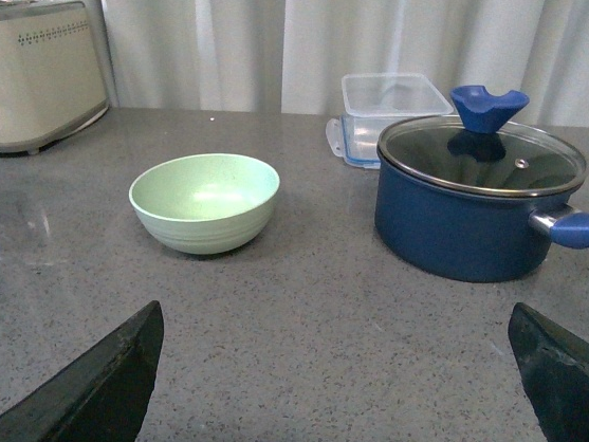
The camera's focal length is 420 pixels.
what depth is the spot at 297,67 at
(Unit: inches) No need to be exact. 27 in
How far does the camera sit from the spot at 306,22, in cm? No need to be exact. 65 cm
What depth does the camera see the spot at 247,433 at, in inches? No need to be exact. 9 in
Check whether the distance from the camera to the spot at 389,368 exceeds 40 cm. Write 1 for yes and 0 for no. 0
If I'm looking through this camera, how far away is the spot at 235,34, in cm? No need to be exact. 68 cm
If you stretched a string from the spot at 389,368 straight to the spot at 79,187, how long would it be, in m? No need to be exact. 0.41 m
